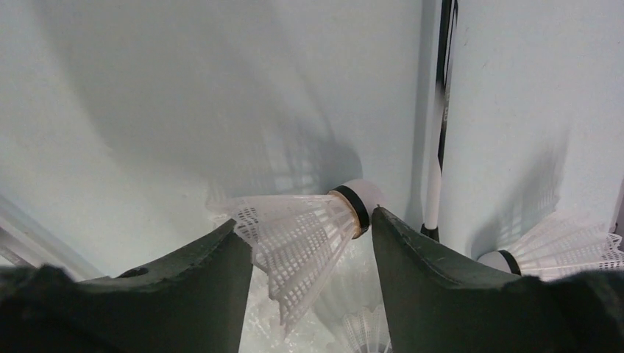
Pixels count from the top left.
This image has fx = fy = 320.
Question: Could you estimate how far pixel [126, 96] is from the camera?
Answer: About 0.119 meters

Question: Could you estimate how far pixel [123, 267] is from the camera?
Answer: About 0.147 meters

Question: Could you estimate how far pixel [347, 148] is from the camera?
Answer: About 0.160 meters

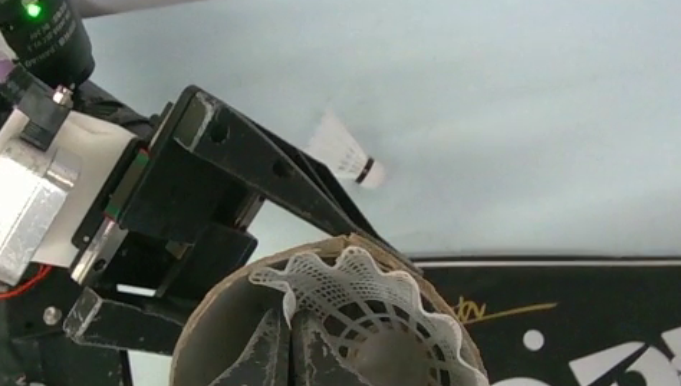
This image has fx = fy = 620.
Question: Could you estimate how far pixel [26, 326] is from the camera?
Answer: About 0.470 meters

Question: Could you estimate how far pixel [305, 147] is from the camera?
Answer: About 0.609 meters

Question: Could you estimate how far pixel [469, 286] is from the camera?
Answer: About 0.530 meters

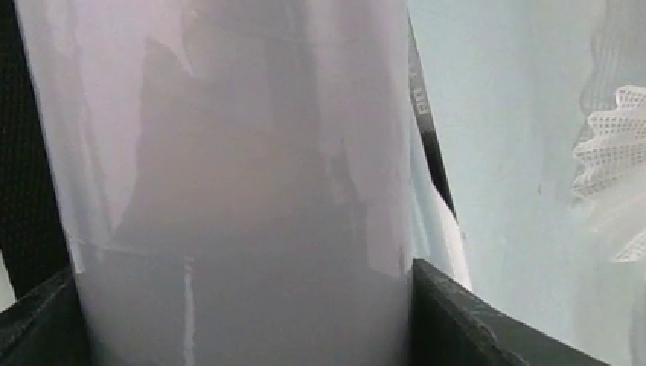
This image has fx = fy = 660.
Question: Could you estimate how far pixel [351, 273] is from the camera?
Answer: About 0.102 meters

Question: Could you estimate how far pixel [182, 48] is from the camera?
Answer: About 0.084 meters

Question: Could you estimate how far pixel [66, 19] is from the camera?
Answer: About 0.086 meters

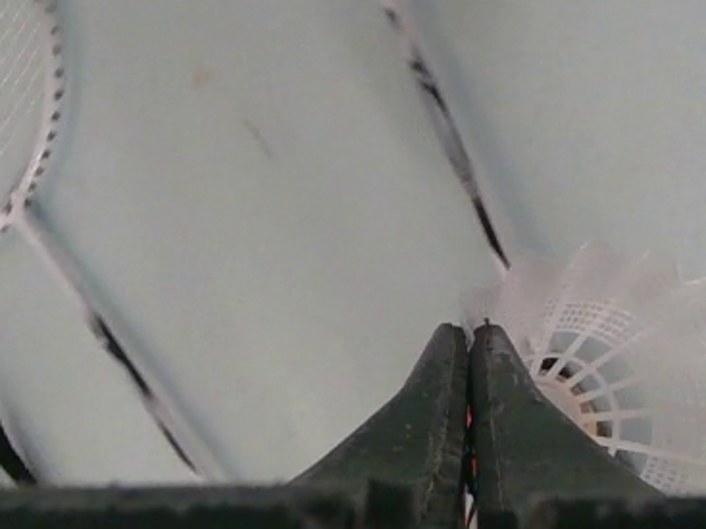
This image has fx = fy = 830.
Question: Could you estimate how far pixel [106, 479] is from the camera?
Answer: About 0.453 meters

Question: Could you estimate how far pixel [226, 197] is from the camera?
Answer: About 0.393 meters

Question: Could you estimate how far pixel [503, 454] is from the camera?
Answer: About 0.084 meters

